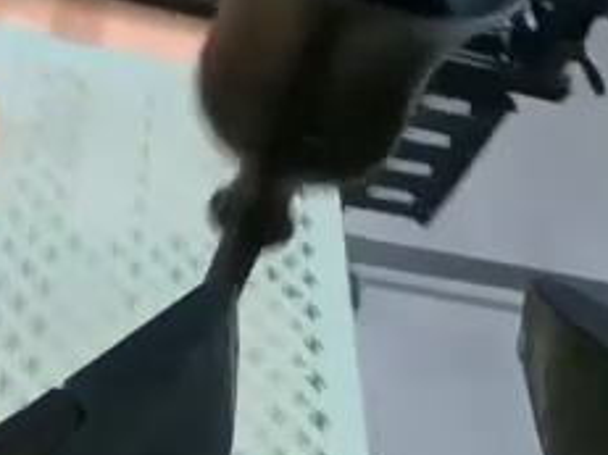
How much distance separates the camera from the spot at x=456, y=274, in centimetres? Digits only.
200.3
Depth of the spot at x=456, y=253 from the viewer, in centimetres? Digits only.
205.4
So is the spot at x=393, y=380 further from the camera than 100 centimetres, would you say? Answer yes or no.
Yes.
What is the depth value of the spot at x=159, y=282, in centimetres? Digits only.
37.1
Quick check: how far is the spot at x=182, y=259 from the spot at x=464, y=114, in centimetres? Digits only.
51.6
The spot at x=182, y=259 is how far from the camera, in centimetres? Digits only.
38.2
